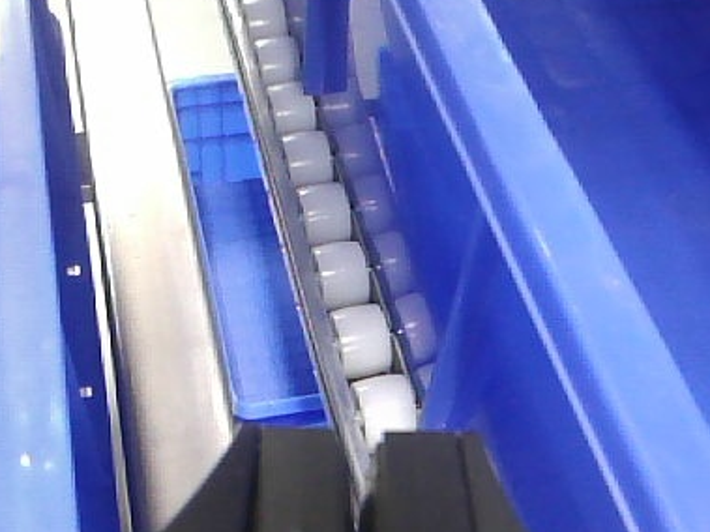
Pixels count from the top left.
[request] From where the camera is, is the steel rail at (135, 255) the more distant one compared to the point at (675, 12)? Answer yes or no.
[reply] No.
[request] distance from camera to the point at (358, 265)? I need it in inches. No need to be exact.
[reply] 18
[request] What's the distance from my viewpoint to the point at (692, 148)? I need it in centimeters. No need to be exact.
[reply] 47
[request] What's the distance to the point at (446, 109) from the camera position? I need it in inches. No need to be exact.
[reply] 9
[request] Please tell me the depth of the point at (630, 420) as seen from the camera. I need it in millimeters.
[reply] 168
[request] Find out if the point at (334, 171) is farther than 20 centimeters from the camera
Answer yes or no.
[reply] Yes.
